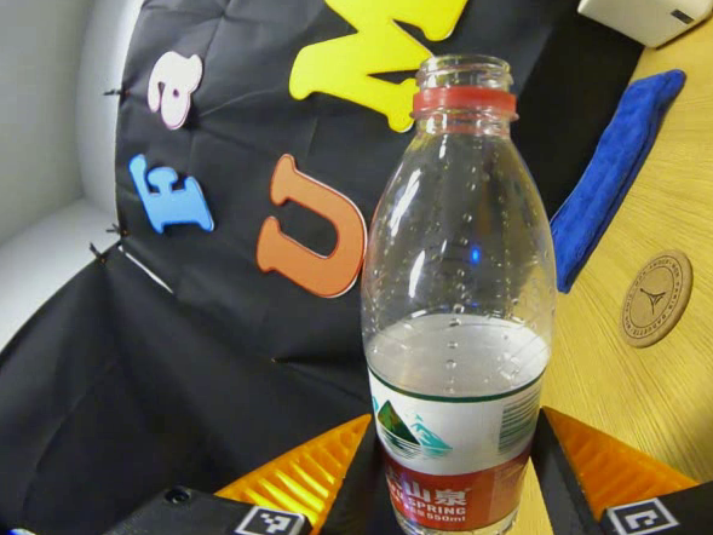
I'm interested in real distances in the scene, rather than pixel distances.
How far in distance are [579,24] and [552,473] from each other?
0.66m

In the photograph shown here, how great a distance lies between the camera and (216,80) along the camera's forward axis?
75.5 centimetres

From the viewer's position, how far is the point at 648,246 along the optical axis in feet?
1.02

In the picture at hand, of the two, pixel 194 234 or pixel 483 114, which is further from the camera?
pixel 194 234

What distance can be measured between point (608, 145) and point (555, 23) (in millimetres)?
246

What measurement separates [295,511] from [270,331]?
0.86 metres

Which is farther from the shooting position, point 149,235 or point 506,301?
point 149,235

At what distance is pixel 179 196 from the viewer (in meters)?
0.97

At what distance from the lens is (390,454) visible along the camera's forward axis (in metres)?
0.11

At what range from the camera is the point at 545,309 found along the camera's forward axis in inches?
3.74

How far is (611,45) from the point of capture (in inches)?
16.00

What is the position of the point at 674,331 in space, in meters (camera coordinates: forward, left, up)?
(0.221, -0.245, -0.062)

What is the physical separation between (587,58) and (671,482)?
2.081 ft

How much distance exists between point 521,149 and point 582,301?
0.950 feet

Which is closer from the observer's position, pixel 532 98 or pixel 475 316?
pixel 475 316

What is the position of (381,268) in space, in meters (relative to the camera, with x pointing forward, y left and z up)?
(0.103, -0.007, 0.000)

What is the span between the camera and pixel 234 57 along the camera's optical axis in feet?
2.33

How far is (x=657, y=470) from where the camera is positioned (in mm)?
69

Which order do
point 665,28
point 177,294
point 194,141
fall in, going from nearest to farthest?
point 665,28 → point 194,141 → point 177,294

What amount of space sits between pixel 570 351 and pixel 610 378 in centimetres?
11.2

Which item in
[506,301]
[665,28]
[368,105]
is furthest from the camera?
[368,105]

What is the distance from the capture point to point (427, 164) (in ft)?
0.32

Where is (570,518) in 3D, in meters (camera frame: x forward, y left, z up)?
(0.066, -0.047, -0.075)
